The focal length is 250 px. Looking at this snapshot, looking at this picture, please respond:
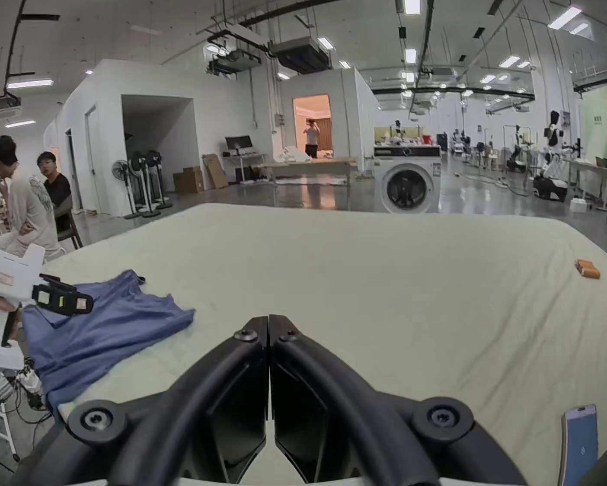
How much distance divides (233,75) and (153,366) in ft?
26.044

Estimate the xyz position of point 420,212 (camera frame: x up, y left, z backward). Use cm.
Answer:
(24.0, -102.5, -200.5)

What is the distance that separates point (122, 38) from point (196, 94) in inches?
156.27

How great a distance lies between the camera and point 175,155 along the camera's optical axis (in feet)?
18.054

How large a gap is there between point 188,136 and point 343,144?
4258 millimetres

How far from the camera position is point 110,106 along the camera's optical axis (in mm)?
3064

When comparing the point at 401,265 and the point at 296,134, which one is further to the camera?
the point at 296,134

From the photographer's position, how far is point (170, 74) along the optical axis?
3999 mm

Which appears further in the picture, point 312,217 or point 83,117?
point 83,117

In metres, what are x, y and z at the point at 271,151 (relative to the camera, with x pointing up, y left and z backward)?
(2.607, 0.899, -6.677)

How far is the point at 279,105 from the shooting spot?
6.603 m

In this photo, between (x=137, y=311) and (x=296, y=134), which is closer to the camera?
(x=137, y=311)

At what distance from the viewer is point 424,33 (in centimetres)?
413.4

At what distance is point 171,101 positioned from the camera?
4.552m

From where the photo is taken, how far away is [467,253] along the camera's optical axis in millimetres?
627

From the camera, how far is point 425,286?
1.701 feet

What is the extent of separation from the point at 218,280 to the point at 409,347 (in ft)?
1.496

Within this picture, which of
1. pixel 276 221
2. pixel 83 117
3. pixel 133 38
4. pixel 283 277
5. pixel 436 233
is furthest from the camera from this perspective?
pixel 133 38

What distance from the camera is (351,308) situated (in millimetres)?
478

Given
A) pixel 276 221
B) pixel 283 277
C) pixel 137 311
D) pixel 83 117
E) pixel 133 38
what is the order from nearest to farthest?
pixel 137 311, pixel 283 277, pixel 276 221, pixel 83 117, pixel 133 38

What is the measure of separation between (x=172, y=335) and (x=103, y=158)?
4.808 meters

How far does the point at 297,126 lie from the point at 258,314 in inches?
297.87

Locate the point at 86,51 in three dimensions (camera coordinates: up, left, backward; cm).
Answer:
(560.1, 641.1, -369.8)
